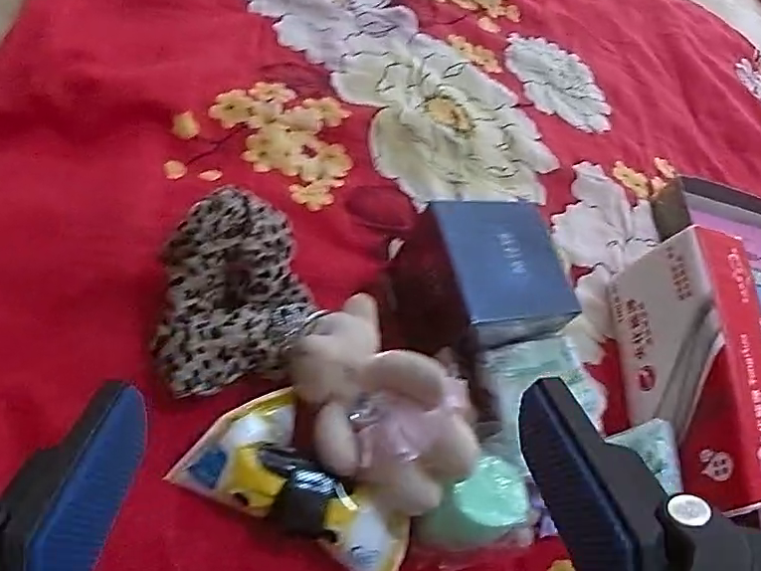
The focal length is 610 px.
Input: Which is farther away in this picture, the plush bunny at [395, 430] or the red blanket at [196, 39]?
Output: the red blanket
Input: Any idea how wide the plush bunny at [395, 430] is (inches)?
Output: around 2.6in
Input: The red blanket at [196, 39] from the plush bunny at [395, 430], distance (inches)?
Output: around 11.5in
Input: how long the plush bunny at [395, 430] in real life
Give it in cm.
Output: around 9.3cm
